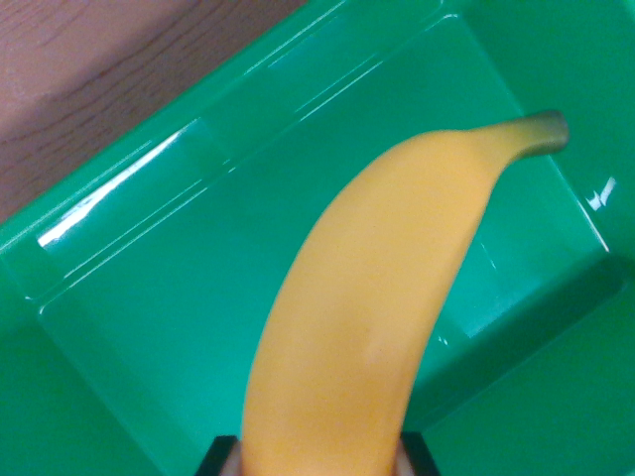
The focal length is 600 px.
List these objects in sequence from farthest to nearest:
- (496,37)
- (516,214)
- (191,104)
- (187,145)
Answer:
1. (516,214)
2. (496,37)
3. (187,145)
4. (191,104)

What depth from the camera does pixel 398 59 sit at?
0.405 meters

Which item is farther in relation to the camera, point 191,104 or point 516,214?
point 516,214

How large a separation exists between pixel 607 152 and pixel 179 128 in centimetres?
25.1

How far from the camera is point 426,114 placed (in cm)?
41.0

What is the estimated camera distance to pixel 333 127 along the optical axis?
0.407 m

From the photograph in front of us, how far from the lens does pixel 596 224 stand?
0.425 metres

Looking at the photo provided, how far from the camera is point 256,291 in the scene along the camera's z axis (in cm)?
41.6

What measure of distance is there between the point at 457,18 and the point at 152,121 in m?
0.233

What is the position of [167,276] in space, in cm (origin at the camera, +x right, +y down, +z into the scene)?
(-10.5, 2.1, 41.0)

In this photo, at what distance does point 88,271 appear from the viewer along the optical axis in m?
0.404

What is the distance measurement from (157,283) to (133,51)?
0.152 m

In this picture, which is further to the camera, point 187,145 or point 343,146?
point 343,146

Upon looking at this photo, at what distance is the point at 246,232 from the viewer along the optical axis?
0.411 metres

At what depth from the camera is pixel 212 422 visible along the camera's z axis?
1.390 feet

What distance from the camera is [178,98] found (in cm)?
27.1

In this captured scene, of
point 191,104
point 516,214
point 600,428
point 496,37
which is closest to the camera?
point 191,104

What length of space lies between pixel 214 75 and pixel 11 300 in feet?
0.657

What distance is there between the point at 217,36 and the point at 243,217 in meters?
0.119

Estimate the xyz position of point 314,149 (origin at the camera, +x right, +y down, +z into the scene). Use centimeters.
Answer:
(-0.5, -6.4, 40.8)

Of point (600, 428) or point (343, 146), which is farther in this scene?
point (343, 146)

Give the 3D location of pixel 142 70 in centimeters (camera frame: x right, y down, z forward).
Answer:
(-11.6, -11.3, 39.5)

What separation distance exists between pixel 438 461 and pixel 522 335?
0.106 m
